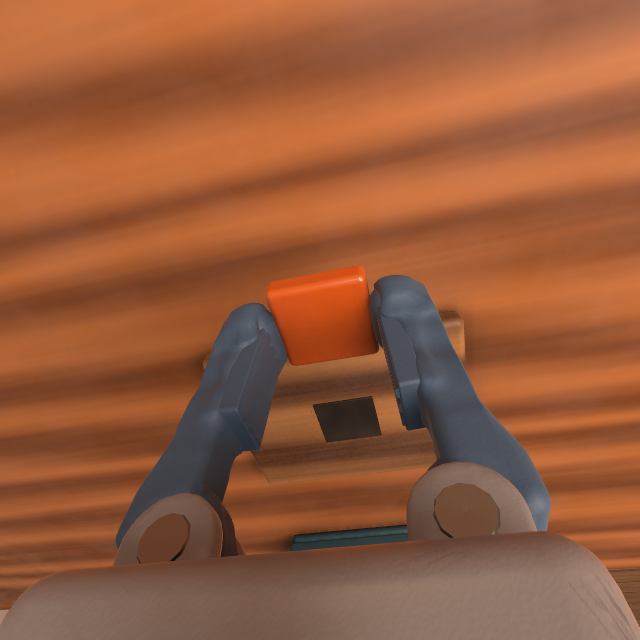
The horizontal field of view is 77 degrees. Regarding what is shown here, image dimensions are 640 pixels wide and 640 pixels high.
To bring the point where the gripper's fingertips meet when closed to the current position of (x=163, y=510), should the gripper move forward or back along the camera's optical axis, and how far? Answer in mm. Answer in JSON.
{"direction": "back", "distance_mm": 50}

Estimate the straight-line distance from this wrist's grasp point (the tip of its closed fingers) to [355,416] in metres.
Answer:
0.127

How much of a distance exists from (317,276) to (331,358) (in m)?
0.027

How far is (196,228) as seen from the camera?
182 mm

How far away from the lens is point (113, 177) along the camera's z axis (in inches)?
6.67

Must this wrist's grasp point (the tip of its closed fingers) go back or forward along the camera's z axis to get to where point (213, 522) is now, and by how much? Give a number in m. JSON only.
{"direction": "back", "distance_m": 0.054}

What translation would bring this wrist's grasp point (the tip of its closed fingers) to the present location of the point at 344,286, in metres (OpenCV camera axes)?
(0.005, -0.010, -0.014)

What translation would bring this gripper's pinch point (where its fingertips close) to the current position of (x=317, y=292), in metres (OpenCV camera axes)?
(-0.003, -0.008, -0.013)

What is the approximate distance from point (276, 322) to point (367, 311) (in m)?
0.027

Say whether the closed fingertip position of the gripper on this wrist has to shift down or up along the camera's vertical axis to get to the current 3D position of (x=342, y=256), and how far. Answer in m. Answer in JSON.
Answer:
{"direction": "up", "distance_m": 0.030}

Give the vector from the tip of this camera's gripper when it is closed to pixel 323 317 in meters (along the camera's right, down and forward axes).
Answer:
(-0.001, -0.001, -0.008)

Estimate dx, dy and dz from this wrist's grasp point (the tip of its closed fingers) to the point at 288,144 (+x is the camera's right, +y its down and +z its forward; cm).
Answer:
(-1.5, -7.1, 3.7)

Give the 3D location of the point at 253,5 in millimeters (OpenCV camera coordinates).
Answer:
(-22, -105, 134)

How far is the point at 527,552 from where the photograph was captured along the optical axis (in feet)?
0.135

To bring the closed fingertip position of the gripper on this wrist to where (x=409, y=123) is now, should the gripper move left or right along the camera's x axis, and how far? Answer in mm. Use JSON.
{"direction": "right", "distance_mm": 32}

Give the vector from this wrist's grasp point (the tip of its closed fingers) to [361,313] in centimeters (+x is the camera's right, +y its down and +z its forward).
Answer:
(1.0, -0.2, -0.9)

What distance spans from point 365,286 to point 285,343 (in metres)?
0.031

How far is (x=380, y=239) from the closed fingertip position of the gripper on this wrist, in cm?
7.5

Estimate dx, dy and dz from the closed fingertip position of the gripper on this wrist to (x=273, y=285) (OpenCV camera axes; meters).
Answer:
(-0.015, -0.010, -0.009)

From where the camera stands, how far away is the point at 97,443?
0.918 ft
